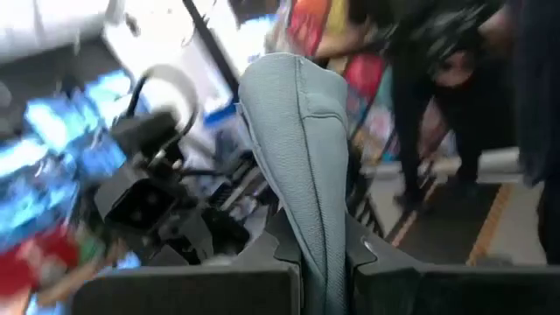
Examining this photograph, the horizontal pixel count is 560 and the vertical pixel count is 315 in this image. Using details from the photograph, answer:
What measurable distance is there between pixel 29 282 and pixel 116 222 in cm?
193.0

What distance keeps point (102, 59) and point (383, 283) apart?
3731 millimetres

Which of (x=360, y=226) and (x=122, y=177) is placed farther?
(x=122, y=177)

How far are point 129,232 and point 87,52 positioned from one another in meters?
3.554

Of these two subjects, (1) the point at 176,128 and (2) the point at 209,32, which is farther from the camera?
(2) the point at 209,32

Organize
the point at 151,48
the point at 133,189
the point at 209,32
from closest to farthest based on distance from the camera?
1. the point at 133,189
2. the point at 209,32
3. the point at 151,48

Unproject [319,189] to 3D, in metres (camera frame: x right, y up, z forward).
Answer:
(0.010, -0.008, 0.076)

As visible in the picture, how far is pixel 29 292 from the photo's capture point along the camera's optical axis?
1.523 meters

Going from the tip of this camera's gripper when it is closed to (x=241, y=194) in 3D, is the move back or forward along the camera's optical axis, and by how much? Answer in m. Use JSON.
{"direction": "forward", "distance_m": 0.165}

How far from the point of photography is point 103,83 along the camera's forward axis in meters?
3.021

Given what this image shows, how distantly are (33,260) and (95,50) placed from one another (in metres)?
2.297

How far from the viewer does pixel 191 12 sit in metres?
0.650

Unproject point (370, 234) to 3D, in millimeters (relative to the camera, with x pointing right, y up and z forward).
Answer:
(22, -19, 72)

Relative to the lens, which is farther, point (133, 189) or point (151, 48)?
point (151, 48)

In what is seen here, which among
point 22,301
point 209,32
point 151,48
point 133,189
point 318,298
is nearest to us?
point 318,298

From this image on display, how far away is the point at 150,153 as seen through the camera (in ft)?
0.928

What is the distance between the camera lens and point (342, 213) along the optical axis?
0.077m

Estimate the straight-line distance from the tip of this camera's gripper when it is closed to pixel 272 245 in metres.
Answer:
0.045

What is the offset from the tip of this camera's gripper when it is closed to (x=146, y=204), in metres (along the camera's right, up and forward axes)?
(-0.126, -0.018, 0.131)

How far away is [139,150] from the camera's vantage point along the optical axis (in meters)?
0.279

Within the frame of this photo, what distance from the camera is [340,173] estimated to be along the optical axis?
8.2 cm

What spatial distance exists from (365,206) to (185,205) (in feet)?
2.572

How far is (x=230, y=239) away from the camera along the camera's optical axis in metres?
0.243

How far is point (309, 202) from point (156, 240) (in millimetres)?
214

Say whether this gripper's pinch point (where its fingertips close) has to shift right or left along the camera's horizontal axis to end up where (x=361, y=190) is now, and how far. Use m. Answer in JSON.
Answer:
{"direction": "right", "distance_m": 0.253}

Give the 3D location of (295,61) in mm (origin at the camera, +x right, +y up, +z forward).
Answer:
(4, 32, 90)

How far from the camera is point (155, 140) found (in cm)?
29.0
